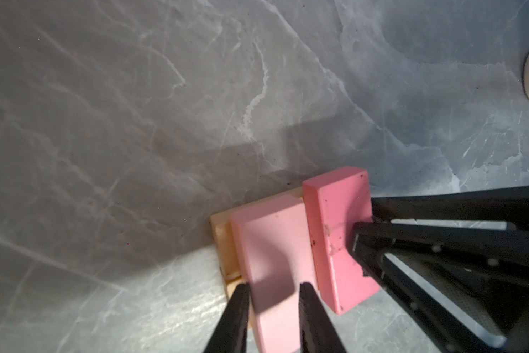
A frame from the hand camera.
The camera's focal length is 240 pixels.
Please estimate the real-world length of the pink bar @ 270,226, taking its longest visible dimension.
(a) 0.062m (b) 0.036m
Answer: a
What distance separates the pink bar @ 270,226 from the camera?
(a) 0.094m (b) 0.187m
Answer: a
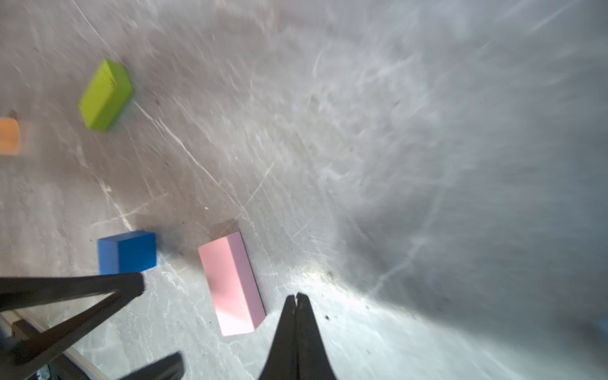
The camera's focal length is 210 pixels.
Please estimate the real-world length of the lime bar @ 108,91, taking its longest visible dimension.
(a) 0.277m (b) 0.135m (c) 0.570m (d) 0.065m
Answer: d
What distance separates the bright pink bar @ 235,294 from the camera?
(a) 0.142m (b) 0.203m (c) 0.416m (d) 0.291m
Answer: a
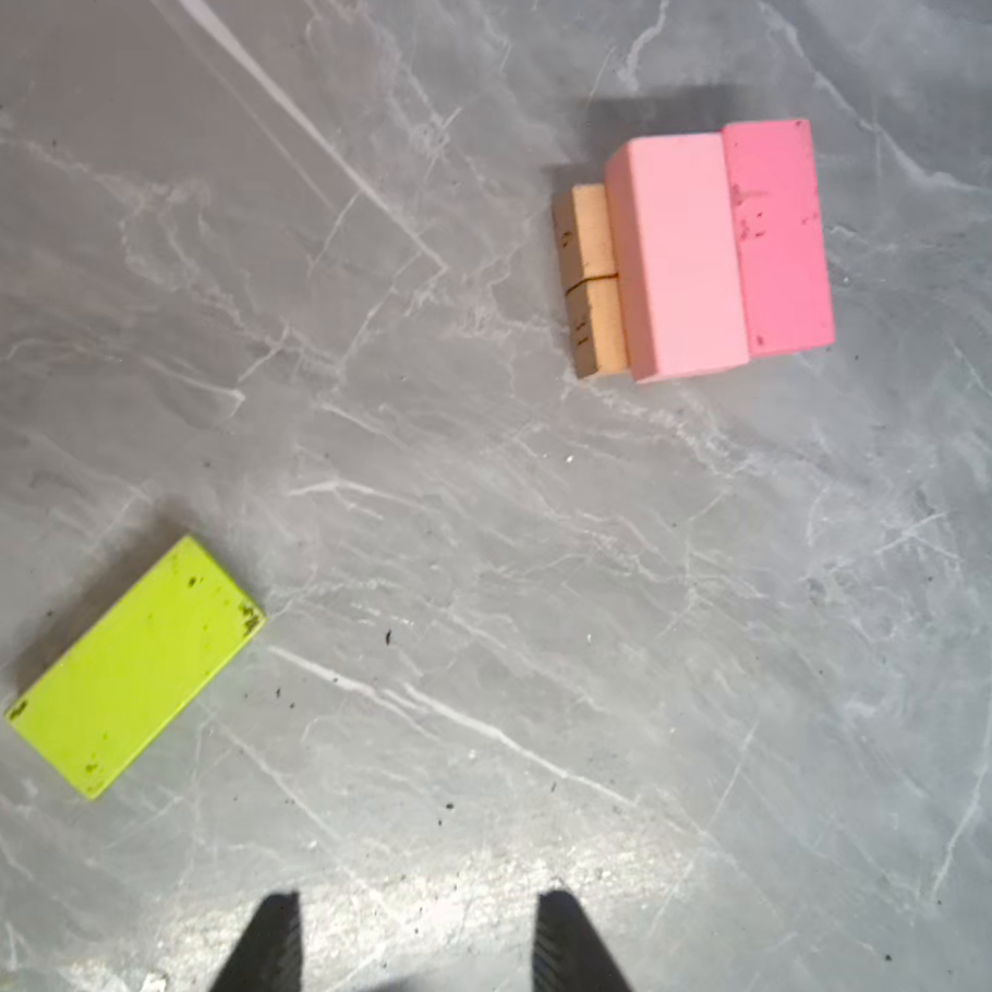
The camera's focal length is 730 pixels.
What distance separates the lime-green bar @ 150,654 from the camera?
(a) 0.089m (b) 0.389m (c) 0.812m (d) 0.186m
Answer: d
